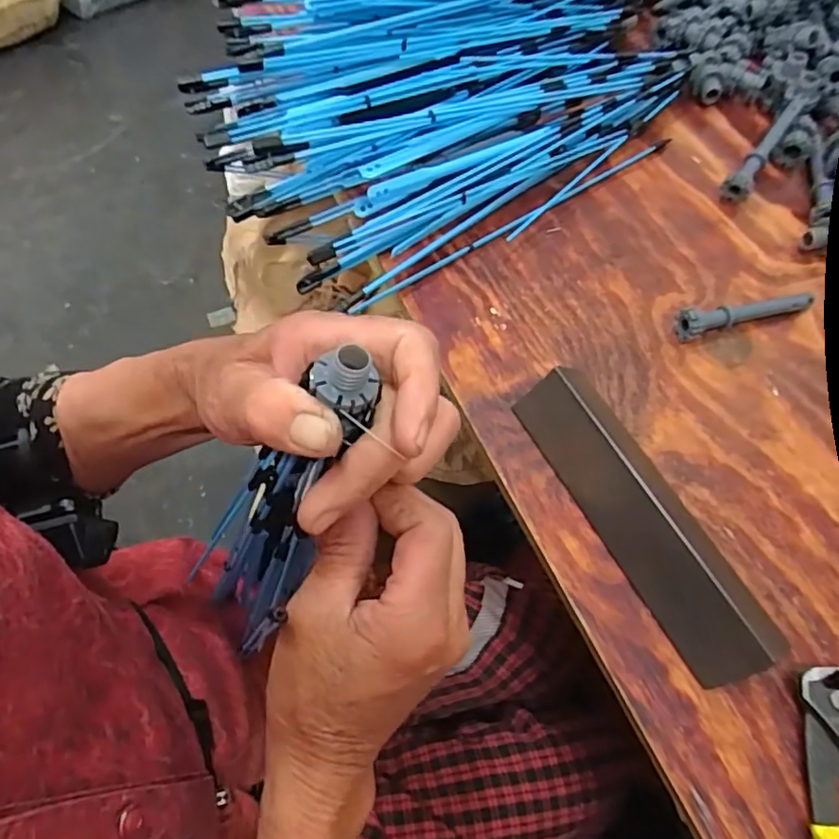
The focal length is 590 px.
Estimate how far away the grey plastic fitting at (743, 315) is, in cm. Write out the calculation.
Endpoints: (674, 329), (812, 294)
Physical span ~ 9.3 cm
Span in pixels = sqrt((812 - 674)**2 + (329 - 294)**2) = 142 px
Distance = focal length * physical span / span in pixels = 590 * 9.3 / 142 = 38.6 cm
